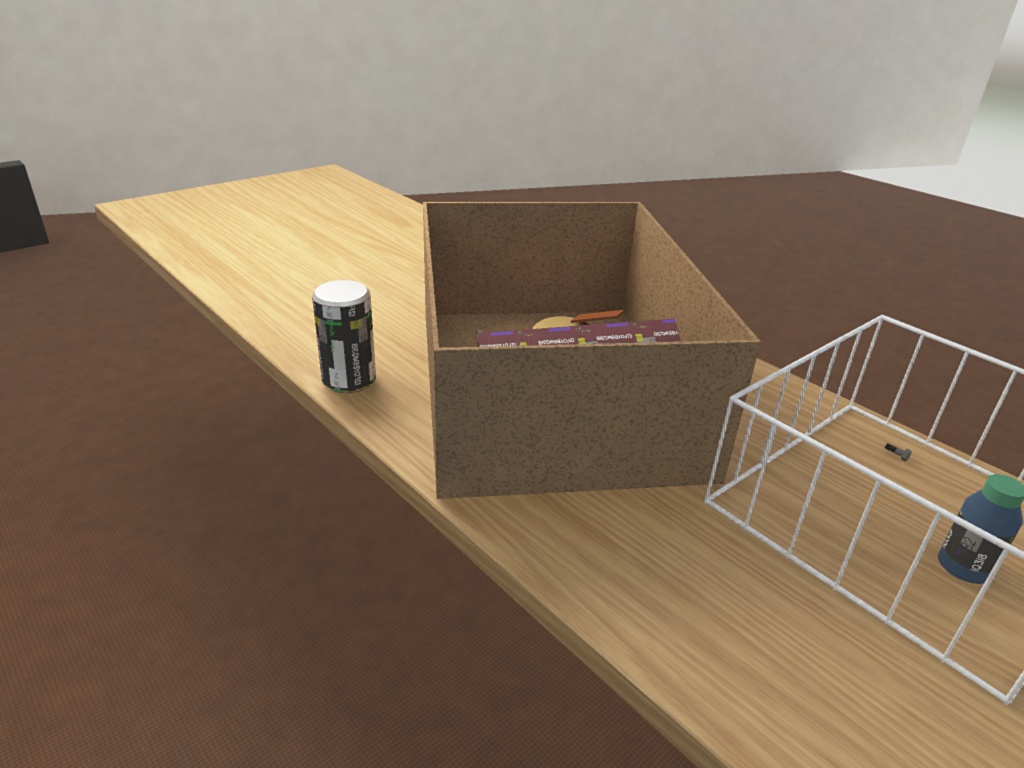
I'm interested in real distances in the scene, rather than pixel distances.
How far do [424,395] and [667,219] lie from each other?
3310mm

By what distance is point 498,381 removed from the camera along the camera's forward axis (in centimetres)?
64.5

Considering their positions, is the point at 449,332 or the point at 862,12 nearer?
the point at 449,332

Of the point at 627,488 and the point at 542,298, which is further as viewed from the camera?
the point at 542,298

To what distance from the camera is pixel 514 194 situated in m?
4.16

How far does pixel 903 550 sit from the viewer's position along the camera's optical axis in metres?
0.68

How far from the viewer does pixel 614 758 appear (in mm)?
1328

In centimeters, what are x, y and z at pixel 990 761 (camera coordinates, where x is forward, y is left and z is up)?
(50.4, -33.7, -26.6)

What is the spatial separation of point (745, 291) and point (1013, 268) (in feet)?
4.90

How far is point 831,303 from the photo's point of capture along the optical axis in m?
3.07

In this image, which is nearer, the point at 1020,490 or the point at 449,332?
the point at 1020,490

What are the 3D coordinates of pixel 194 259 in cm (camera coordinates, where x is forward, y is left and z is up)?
(117.9, 52.4, 20.5)

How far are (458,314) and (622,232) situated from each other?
0.26m

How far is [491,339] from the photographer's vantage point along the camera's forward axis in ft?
2.50

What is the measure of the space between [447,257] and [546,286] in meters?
0.15

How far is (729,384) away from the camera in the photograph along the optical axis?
68.1cm

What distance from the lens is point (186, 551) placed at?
67.49 inches

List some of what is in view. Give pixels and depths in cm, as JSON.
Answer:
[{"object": "bottle", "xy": [989, 516], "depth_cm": 61.4}, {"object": "tile", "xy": [597, 316], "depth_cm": 93.7}]
